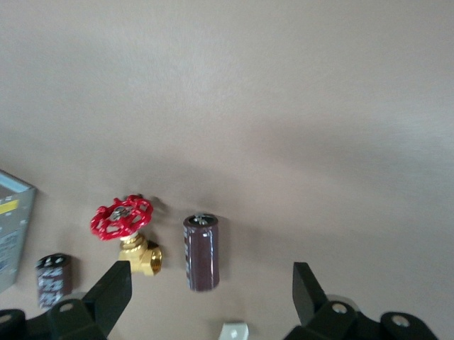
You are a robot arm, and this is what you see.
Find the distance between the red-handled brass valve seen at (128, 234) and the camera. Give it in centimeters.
21.7 centimeters from the camera.
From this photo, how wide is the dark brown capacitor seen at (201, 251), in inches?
Approximately 1.1 inches.
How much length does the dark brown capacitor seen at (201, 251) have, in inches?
2.6 inches, roughly.
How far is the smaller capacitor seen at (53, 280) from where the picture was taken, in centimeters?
26.5 centimeters from the camera.
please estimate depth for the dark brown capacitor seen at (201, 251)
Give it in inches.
Estimated at 9.0 inches.
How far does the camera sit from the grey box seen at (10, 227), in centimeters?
It's about 26.6 centimeters away.
